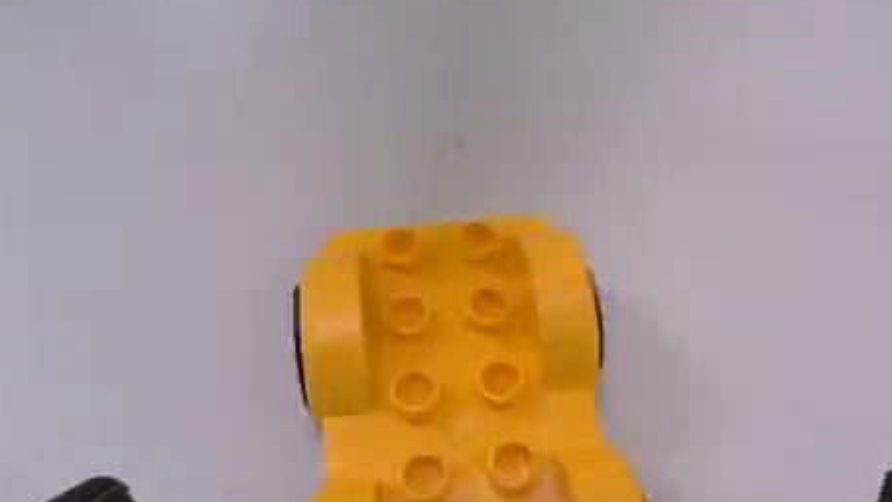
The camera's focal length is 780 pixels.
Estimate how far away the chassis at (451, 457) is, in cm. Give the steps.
Real span ≈ 5.4 cm
Edges: (321, 457), (621, 457)
Span in the image = 621 − 321 = 300 px
Depth = focal length × real span / span in the image = 780 × 5.4 / 300 = 14.0 cm
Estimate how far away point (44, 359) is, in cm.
16.8
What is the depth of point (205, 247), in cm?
18.6
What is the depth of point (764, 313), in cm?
18.4
